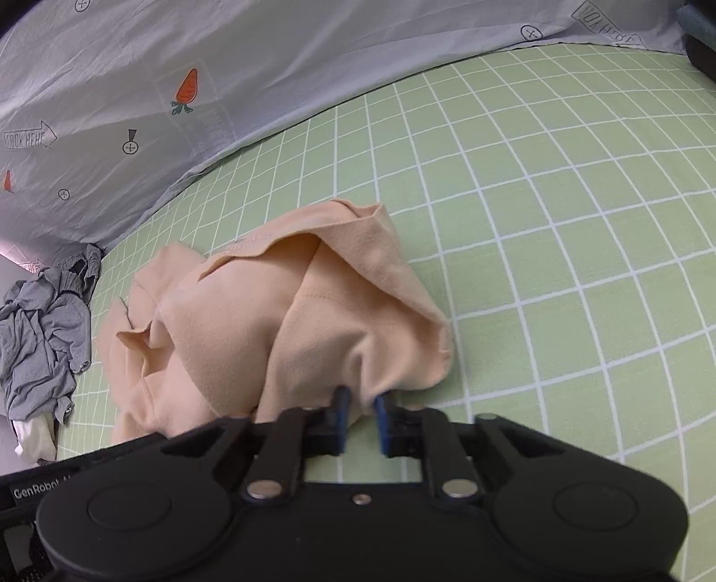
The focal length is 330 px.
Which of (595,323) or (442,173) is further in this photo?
(442,173)

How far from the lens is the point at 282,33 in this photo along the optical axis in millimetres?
291

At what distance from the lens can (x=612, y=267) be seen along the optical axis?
15.4cm

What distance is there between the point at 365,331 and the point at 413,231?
0.113 metres

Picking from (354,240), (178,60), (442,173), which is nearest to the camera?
(354,240)

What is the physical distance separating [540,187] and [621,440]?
0.549 ft

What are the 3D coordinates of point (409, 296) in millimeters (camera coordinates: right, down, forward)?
(17, -5, 131)

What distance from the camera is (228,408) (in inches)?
5.19

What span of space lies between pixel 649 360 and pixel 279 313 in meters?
0.187

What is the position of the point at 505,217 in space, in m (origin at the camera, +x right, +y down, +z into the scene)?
(0.091, -0.060, 0.199)

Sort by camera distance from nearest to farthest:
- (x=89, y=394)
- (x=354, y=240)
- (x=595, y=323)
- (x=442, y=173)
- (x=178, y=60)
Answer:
(x=354, y=240)
(x=595, y=323)
(x=442, y=173)
(x=178, y=60)
(x=89, y=394)

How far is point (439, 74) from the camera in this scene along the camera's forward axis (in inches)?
12.14

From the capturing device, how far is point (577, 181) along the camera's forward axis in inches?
7.28

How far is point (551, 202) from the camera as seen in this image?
0.618 ft

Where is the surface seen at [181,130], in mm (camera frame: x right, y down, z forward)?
(-269, -262, 382)

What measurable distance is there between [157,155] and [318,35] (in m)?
0.301

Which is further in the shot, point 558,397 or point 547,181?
point 547,181

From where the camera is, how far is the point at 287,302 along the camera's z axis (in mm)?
136

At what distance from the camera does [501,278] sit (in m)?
0.181

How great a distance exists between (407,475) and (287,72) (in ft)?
1.475

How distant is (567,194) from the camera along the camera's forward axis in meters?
0.185

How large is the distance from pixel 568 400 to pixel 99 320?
1.986ft
